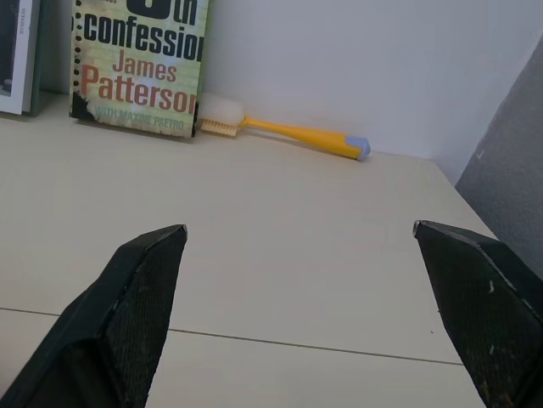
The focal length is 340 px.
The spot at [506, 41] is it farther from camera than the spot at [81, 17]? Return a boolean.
true
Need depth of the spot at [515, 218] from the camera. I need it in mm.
about 505 mm
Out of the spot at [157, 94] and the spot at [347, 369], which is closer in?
the spot at [347, 369]
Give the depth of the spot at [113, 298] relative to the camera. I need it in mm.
about 63 mm
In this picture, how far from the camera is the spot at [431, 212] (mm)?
about 454 mm
